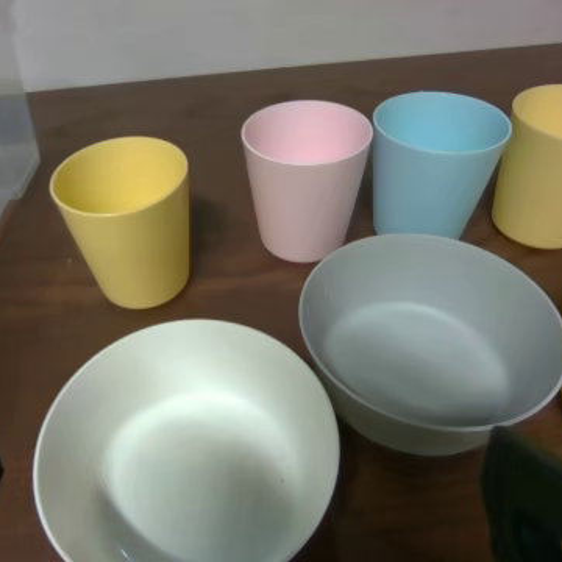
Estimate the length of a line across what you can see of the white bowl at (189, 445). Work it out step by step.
True span: about 11.9 cm
Edges: (38, 441), (339, 441)
Span in the image = 339 - 38 = 301 px
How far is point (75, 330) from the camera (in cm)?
30.7
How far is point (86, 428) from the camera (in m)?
0.22
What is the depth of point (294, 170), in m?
0.28
